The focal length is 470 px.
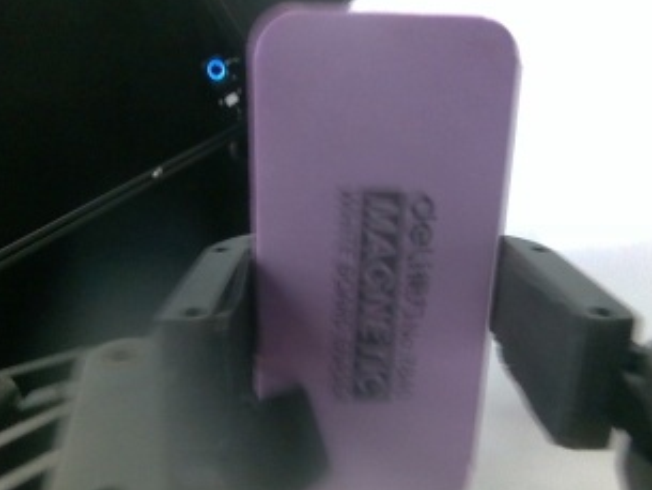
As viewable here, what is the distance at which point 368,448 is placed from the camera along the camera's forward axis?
8.7 cm

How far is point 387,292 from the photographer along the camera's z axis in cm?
8.4

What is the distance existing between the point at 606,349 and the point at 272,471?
0.188ft

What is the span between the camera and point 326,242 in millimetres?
82

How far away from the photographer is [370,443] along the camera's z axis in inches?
3.41

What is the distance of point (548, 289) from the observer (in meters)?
0.072

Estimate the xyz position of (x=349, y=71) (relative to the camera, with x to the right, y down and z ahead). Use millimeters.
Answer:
(4, -29, 77)

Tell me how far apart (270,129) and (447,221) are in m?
0.035

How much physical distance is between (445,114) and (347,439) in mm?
61

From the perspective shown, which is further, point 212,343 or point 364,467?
point 364,467

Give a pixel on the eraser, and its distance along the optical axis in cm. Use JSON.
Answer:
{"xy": [383, 232], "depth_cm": 8.3}

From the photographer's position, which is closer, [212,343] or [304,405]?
[212,343]

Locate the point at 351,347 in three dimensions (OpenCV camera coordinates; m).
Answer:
(0.005, 0.019, 0.085)

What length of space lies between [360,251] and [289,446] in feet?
0.123

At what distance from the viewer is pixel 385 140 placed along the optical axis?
0.079 metres

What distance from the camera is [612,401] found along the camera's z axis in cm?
6.7

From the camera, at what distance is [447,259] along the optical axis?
0.084 m

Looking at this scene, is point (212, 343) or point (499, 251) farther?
point (499, 251)
